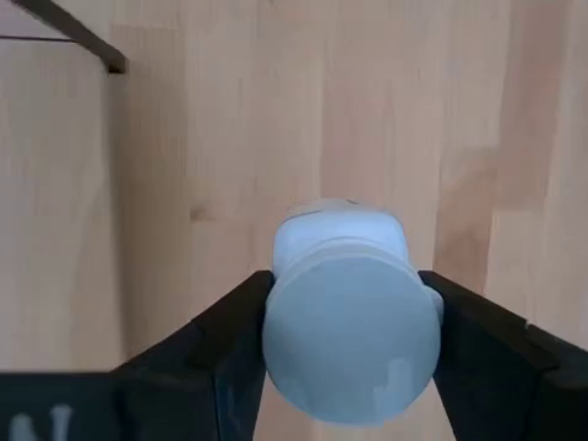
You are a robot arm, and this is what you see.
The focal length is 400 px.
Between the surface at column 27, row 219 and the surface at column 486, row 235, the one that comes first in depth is the surface at column 27, row 219.
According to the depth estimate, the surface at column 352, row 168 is 0.296m from the camera.
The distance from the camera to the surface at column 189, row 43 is 0.268m.
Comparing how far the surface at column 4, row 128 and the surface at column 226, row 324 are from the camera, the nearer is the surface at column 226, row 324.
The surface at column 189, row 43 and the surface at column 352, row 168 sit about 0.142m from each other.
